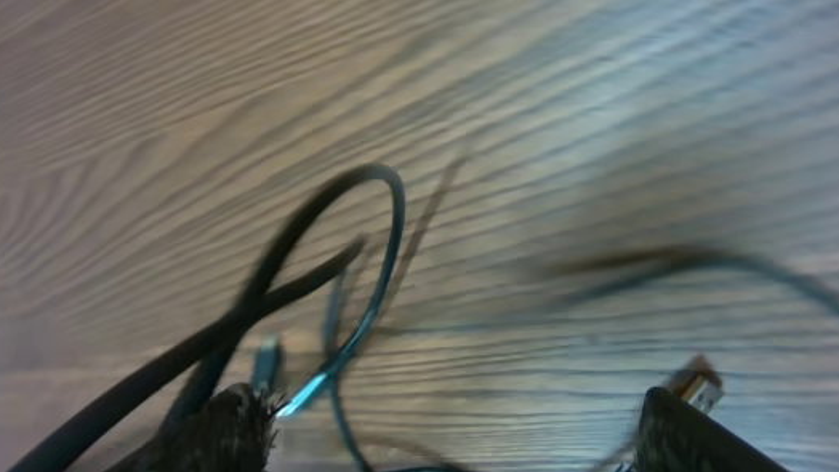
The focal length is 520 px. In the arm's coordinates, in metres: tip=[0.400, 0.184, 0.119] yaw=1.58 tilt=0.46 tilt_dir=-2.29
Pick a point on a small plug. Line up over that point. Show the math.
Small plug: pixel (694, 384)
Spot straight below the gripper: (569, 270)
Offset right in the image ≈ 0.050 m
Offset up in the image ≈ -0.040 m
Image right, in the arm's axes = (cos(yaw), sin(yaw)) = (cos(1.58), sin(1.58)) = (-0.009, 1.000)
Image up, in the arm's axes = (-sin(yaw), cos(yaw)) = (-1.000, -0.009)
Move = offset right × image right + offset up × image up = 0.050 × (-0.009, 1.000) + (-0.040) × (-1.000, -0.009) = (0.040, 0.050) m
Goal = tip + move = (0.400, 0.184) + (0.040, 0.050) = (0.440, 0.234) m
Length of the move = √(0.040² + 0.050²) = 0.064 m
Already lined up (within 0.02 m)? 0.064 ≥ 0.02, so no
